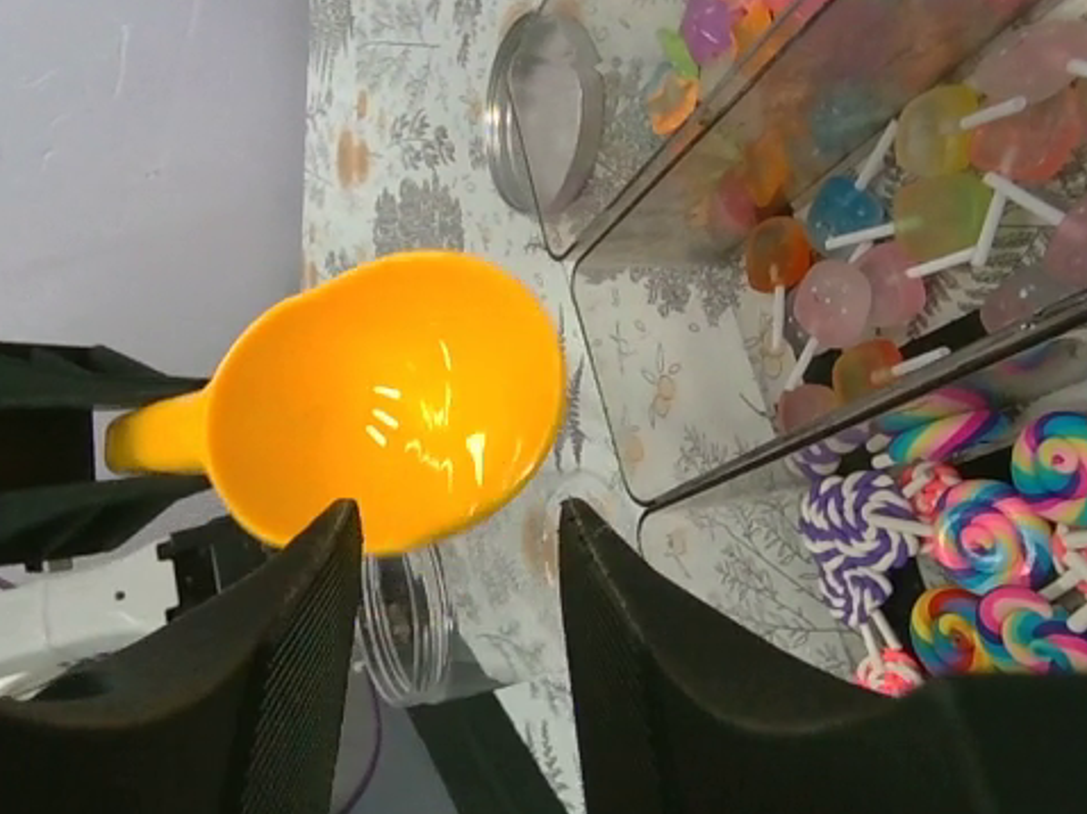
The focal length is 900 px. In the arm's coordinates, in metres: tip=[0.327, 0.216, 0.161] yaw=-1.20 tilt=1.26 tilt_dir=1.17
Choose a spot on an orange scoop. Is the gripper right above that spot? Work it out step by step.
Orange scoop: at (403, 387)
Going straight down, the gripper lands at: (977, 451)
Offset right in the picture ≈ -0.060 m
Offset up in the picture ≈ 0.014 m
Picture right, in the arm's axes = (cos(yaw), sin(yaw)) = (cos(-1.20), sin(-1.20)) = (0.362, -0.932)
Picture up, in the arm's axes = (-sin(yaw), cos(yaw)) = (0.932, 0.362)
Move = offset right · picture right + offset up · picture up = -0.060 · (0.362, -0.932) + 0.014 · (0.932, 0.362) = (-0.009, 0.061) m
New position = tip + move = (0.327, 0.216) + (-0.009, 0.061) = (0.318, 0.277) m
Length of the move = √((-0.009)² + 0.061²) = 0.062 m
Lined up (within 0.02 m)? 0.062 ≥ 0.02, so no
